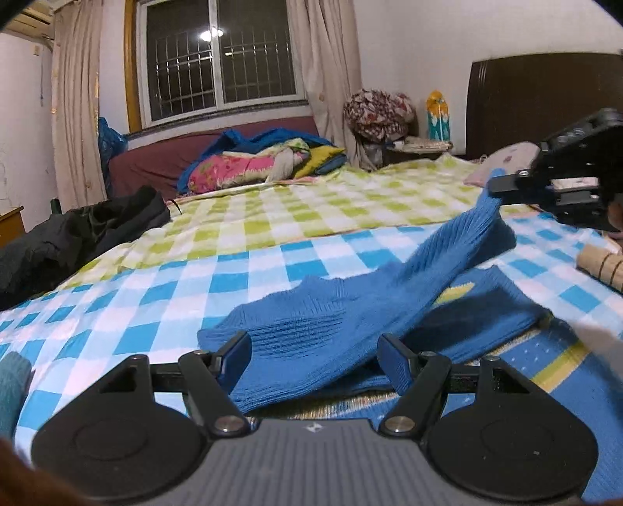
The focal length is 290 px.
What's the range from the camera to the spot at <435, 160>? 1.28m.
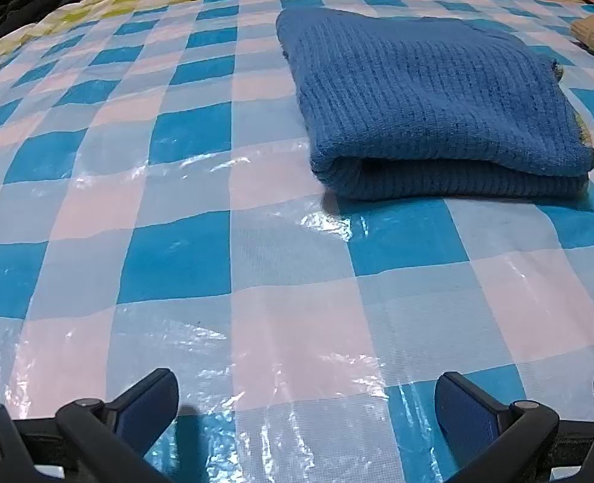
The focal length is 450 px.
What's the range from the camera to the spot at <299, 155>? 0.27m.
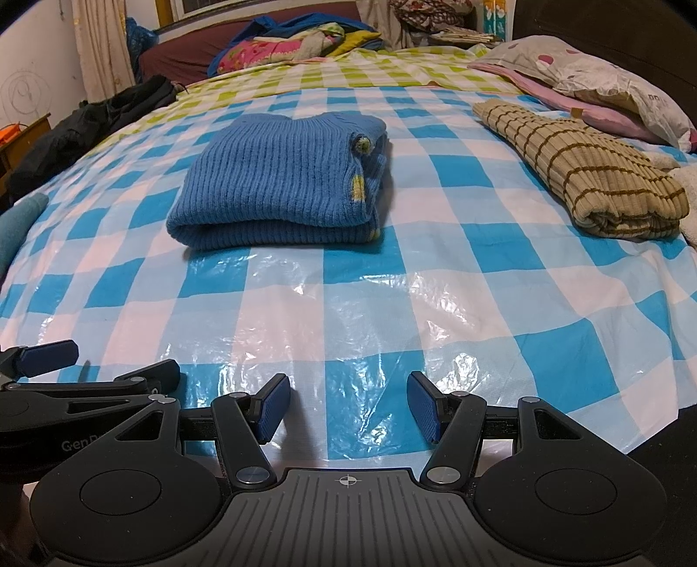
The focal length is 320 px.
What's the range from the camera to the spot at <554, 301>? 0.19m.
